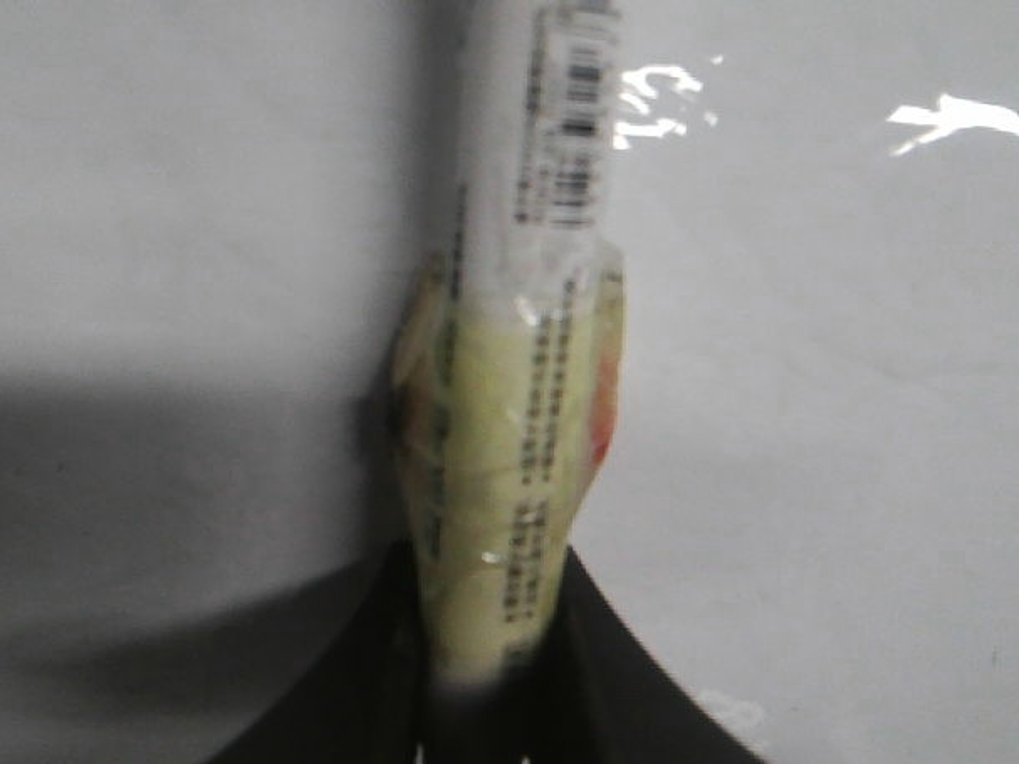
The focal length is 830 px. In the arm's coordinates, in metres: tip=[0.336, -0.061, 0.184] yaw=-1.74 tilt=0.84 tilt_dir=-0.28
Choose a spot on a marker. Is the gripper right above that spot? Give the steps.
Marker: at (524, 387)
Spot straight below the gripper: (480, 604)
Error right in the picture ~ -0.004 m
Error up in the picture ~ 0.011 m
Picture right, in the arm's axes = (cos(yaw), sin(yaw)) = (cos(-1.74), sin(-1.74)) = (-0.168, -0.986)
Picture up, in the arm's axes = (-sin(yaw), cos(yaw)) = (0.986, -0.168)
Move = error right * picture right + error up * picture up = -0.004 * (-0.168, -0.986) + 0.011 * (0.986, -0.168) = (0.012, 0.002) m
New position = tip + move = (0.336, -0.061) + (0.012, 0.002) = (0.348, -0.059) m
Length of the move = sqrt(0.012**2 + 0.002**2) = 0.012 m
Lined up (within 0.02 m)? 0.012 < 0.02, so yes
